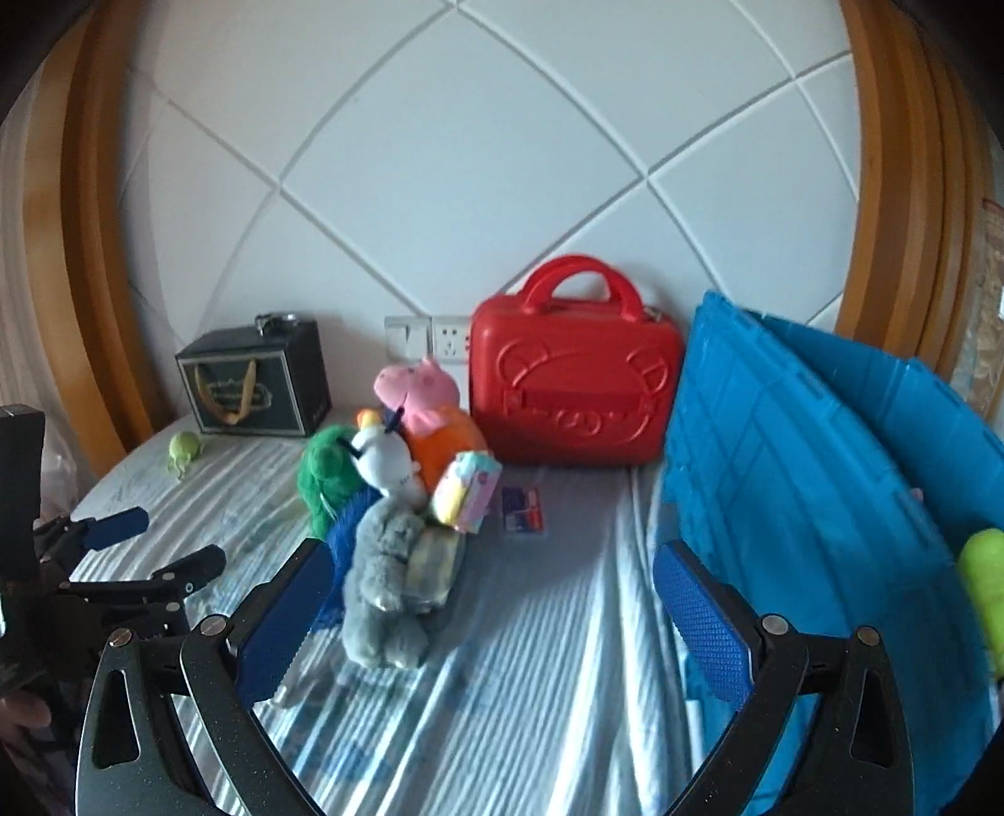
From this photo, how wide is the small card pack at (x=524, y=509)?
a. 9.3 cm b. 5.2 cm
b.
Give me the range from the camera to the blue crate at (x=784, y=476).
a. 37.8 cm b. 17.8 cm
b.
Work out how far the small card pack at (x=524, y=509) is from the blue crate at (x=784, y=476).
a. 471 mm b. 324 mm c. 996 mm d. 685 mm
b.
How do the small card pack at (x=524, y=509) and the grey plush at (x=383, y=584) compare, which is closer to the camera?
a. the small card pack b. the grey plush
b.
